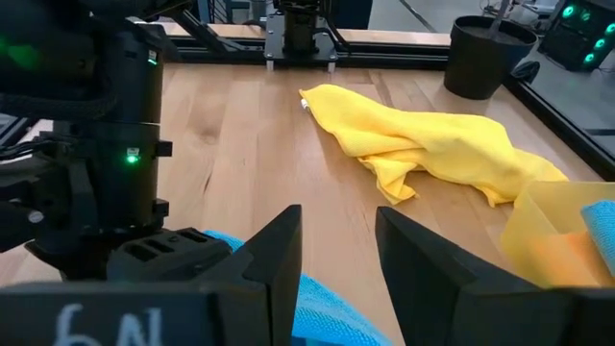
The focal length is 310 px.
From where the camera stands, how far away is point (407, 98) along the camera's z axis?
50.3 cm

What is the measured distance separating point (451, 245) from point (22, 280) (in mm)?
322

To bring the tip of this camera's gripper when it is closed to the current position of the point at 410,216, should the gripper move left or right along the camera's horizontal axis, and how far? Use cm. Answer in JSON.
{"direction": "right", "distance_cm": 9.7}

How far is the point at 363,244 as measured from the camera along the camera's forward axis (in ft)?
0.974

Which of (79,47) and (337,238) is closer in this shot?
(79,47)

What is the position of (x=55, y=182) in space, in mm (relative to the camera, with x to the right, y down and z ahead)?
(-119, 4, 145)

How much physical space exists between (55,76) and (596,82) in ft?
12.010

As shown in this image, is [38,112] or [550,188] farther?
[550,188]

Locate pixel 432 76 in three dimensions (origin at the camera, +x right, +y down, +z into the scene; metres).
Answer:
(0.229, -0.177, 0.567)

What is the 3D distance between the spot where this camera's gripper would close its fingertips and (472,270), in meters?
0.051

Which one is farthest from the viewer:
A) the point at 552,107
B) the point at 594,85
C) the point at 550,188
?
the point at 594,85

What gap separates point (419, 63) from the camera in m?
0.577

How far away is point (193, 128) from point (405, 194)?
0.275 meters

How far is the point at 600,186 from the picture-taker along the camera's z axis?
27.5cm

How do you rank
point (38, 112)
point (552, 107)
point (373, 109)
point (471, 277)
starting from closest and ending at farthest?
point (471, 277)
point (38, 112)
point (373, 109)
point (552, 107)

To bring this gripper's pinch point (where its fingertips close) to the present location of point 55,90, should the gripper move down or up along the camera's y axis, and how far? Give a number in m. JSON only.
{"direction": "up", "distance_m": 0.053}

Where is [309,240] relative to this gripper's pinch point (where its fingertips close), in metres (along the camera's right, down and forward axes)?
(-0.008, 0.045, 0.186)

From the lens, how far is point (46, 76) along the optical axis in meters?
0.122

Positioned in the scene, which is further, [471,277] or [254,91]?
[254,91]

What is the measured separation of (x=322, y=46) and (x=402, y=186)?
340 millimetres

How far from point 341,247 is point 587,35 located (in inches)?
135.74

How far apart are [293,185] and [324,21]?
1.088 ft

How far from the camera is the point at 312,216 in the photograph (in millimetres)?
317

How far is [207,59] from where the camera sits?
1.765 ft

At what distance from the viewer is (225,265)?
6.8 centimetres

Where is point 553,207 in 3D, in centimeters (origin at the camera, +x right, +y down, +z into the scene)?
(21.9, 3.0, 27.5)

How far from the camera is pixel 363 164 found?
14.85 inches
